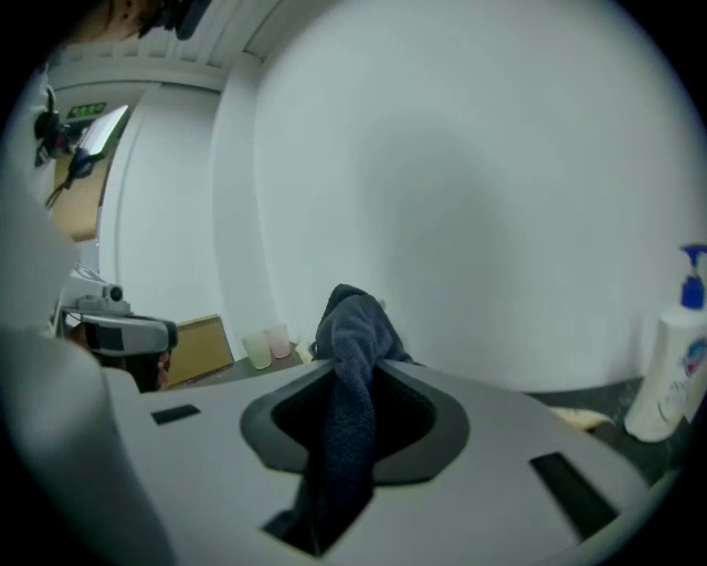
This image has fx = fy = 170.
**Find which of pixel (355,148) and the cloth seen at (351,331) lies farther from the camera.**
Pixel (355,148).

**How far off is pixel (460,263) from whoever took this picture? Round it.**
~24 cm.

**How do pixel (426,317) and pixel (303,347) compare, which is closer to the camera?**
Pixel (426,317).

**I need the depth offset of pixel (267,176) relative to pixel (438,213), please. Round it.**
~34 cm.

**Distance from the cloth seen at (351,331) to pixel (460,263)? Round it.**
~22 cm.

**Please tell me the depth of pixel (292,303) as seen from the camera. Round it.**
~58 cm.

